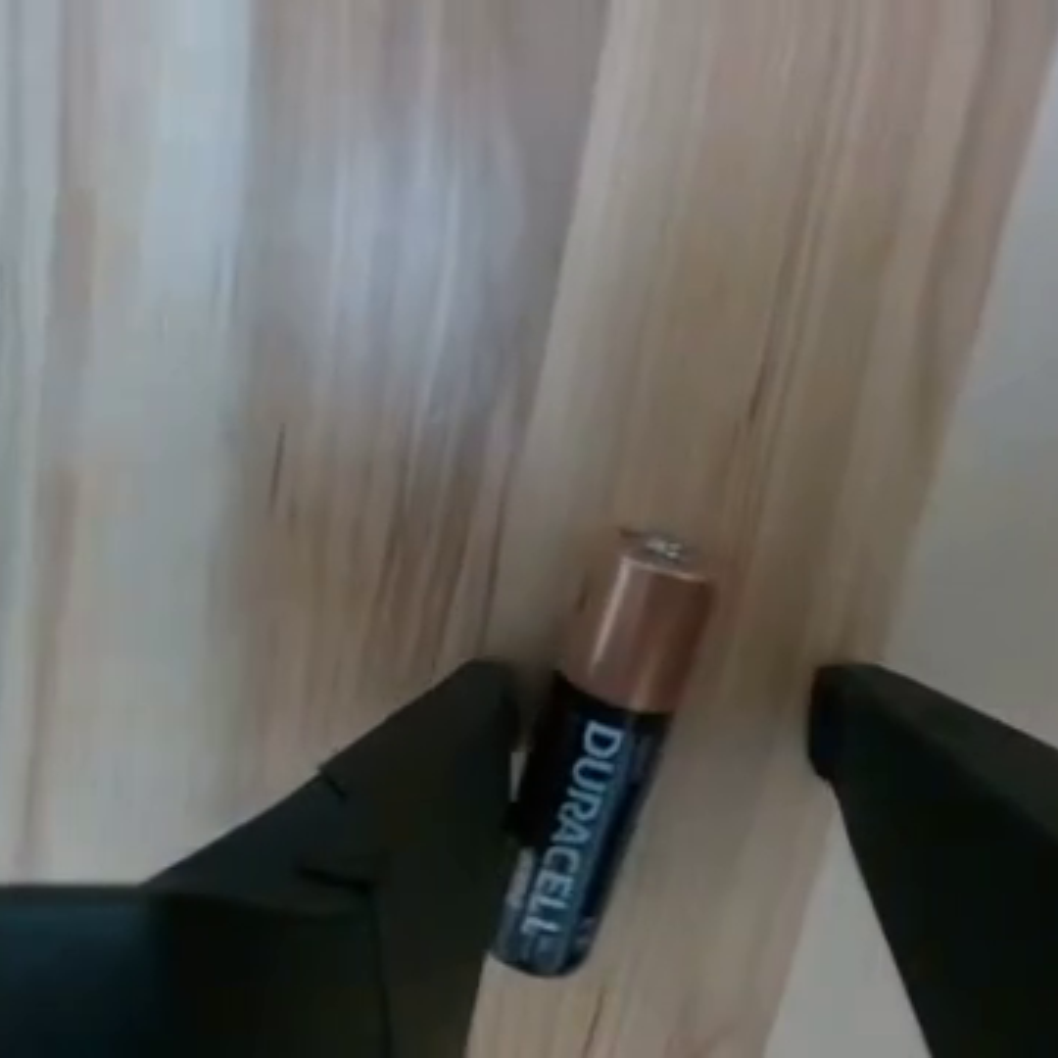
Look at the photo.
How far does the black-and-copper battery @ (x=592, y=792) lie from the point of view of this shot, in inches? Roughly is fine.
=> Its depth is about 3 inches.
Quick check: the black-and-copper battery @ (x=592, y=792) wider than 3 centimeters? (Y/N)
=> N
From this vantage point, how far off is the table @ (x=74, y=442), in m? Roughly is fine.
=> 0.09 meters or so.
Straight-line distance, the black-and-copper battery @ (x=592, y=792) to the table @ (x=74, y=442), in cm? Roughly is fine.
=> It's about 6 centimeters.
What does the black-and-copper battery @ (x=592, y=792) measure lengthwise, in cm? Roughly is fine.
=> It comes to about 4 centimeters.
